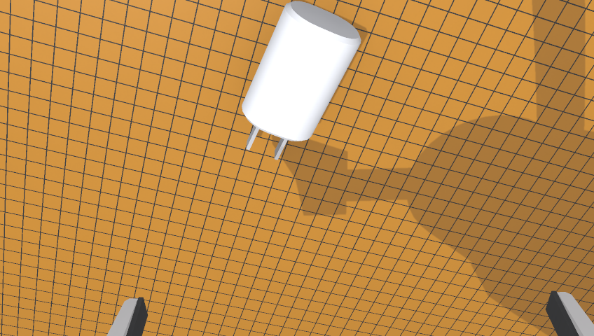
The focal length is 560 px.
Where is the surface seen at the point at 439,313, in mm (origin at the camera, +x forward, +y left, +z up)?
(315, -81, -82)

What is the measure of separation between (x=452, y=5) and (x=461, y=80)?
1.30 inches

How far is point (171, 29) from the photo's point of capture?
219 millimetres

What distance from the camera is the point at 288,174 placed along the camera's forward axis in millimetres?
259

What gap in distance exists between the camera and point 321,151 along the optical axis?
0.25m

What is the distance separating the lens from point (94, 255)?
0.938 ft

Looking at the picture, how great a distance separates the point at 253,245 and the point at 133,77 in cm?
10.4

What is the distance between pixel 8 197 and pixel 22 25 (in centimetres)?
8.9

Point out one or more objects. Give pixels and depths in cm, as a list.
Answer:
- charger (299, 73): 20.3 cm

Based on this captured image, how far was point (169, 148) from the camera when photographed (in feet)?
0.82

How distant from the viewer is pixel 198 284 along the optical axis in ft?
0.98

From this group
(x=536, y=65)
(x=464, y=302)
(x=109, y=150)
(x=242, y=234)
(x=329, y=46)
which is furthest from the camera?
(x=464, y=302)

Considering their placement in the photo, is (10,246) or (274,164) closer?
(274,164)

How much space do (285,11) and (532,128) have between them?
12.5 cm

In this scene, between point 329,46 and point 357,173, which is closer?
point 329,46

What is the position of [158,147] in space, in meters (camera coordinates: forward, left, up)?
(0.250, 0.062, 0.009)

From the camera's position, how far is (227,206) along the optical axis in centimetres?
27.0

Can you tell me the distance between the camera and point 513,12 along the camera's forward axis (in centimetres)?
21.7
